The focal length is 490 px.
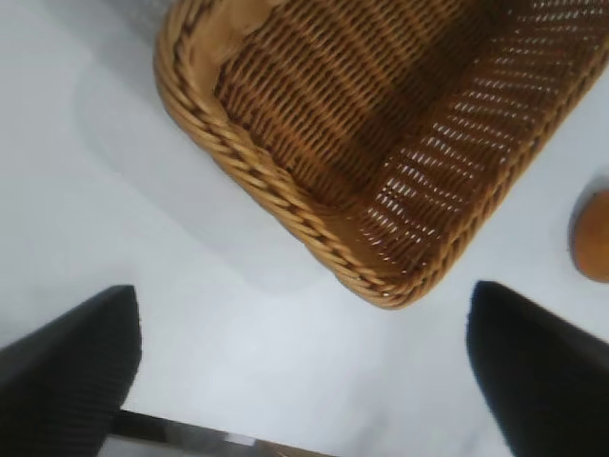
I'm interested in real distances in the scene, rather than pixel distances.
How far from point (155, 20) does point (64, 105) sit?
6.8cm

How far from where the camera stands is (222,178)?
301 mm

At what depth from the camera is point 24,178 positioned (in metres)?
0.26

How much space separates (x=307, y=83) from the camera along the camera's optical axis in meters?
0.30

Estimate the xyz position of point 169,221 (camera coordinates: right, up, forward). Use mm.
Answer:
(-84, -3, 293)

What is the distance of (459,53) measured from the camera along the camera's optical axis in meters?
0.35

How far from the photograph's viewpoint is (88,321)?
3.85 inches

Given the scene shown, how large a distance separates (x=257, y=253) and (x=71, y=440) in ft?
0.75

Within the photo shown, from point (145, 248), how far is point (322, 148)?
0.12 metres

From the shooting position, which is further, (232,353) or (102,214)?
(232,353)

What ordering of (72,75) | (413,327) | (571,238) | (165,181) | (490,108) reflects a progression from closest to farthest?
1. (72,75)
2. (165,181)
3. (490,108)
4. (413,327)
5. (571,238)

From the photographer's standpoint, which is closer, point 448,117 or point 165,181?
point 165,181

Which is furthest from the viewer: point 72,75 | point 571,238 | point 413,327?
point 571,238

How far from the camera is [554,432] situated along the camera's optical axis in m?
0.09

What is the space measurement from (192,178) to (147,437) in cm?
17.7

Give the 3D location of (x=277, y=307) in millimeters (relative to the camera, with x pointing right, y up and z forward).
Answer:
(-23, -63, 336)

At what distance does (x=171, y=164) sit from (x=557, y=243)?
35.9 centimetres

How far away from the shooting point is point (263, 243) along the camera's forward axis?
320mm

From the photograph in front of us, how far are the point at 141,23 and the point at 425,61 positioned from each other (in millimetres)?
183

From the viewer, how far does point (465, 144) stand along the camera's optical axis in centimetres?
31.2

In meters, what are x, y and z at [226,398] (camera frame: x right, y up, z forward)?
(-0.058, -0.126, 0.341)

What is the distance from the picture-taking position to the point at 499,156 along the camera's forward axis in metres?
0.29

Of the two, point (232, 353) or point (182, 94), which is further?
point (232, 353)
